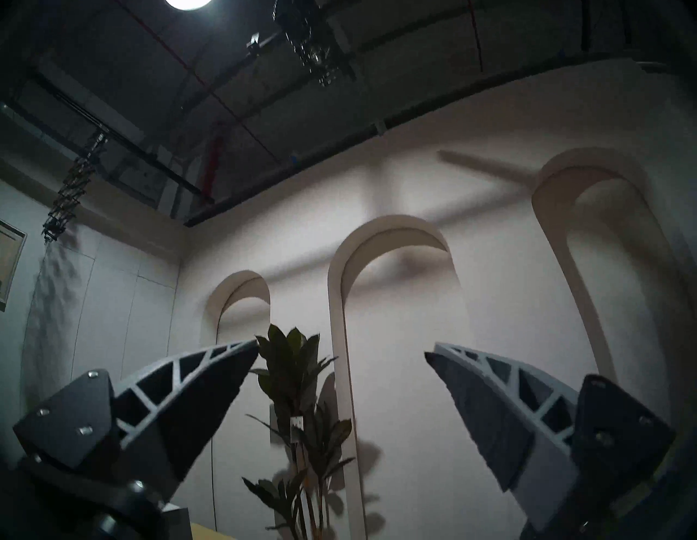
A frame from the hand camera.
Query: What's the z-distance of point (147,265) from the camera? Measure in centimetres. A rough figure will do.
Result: Roughly 230 cm
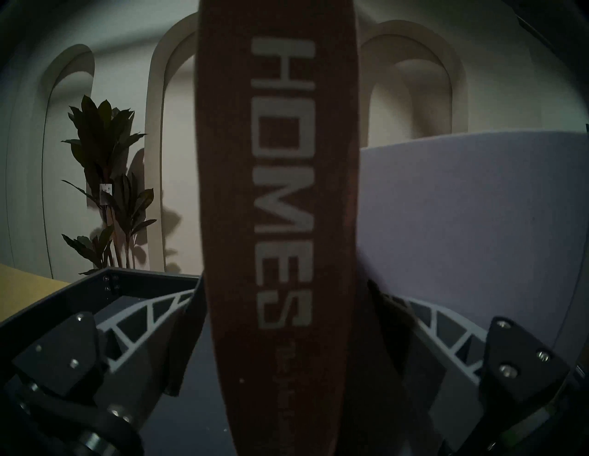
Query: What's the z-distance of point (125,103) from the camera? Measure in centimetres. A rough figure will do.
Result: Roughly 125 cm
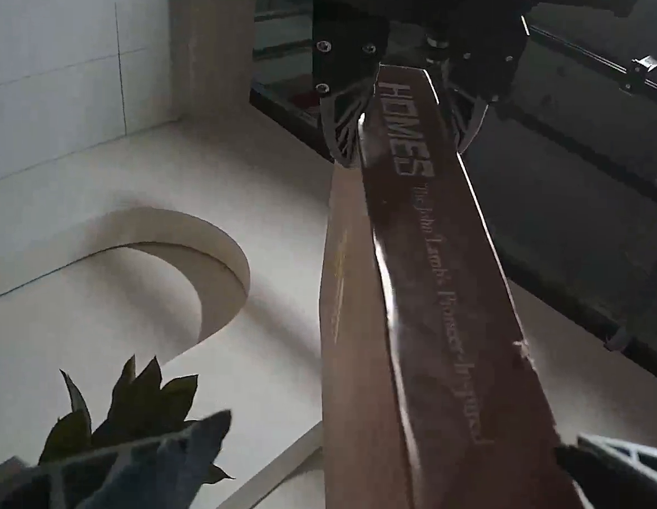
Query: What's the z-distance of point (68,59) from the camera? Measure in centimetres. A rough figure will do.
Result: Roughly 225 cm
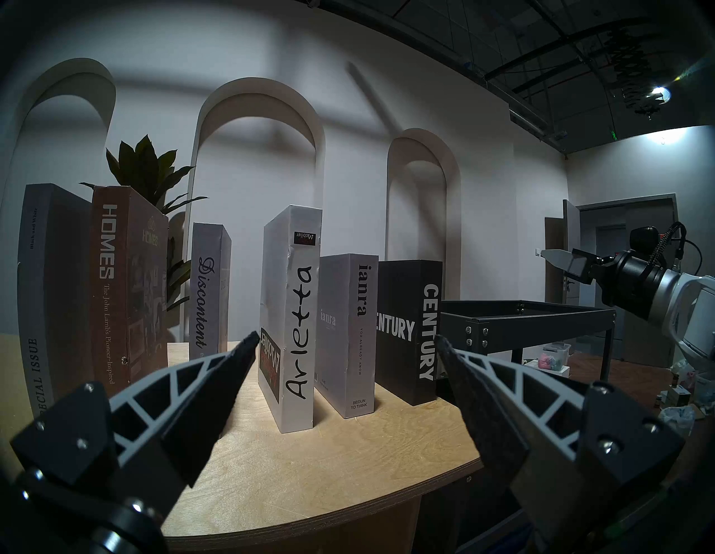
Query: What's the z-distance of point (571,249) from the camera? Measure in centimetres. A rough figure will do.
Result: Roughly 317 cm
